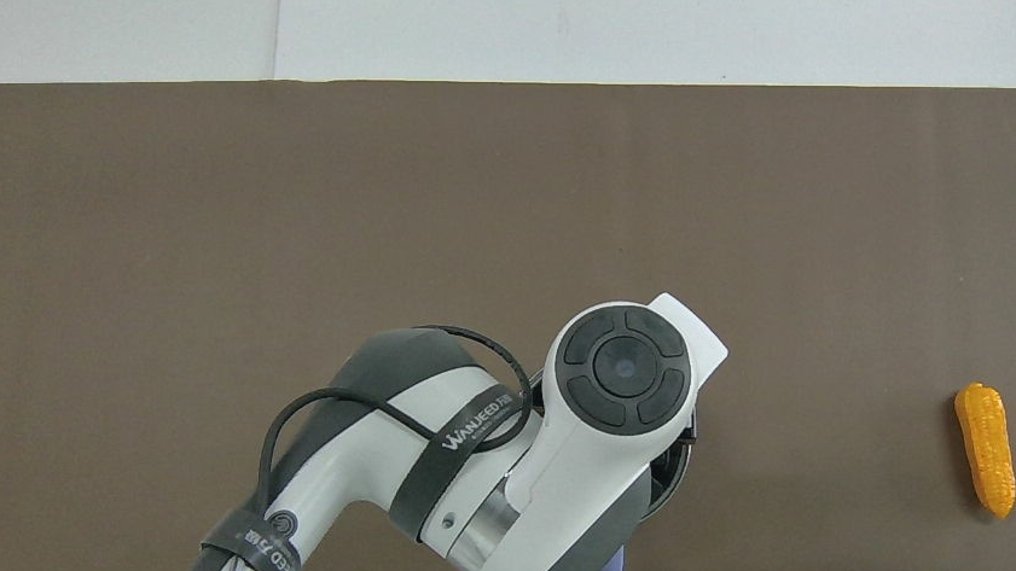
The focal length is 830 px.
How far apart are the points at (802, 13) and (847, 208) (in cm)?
23.7
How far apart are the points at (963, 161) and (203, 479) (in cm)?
88.7
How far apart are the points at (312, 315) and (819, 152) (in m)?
0.585
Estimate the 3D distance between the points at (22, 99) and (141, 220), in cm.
21.0
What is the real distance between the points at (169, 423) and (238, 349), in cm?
10.2
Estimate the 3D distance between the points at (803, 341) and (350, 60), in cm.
59.6
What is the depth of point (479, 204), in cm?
90.9
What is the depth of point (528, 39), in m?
0.938
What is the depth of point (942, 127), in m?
0.930
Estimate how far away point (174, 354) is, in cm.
88.4
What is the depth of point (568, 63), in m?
0.936
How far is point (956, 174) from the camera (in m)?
0.923
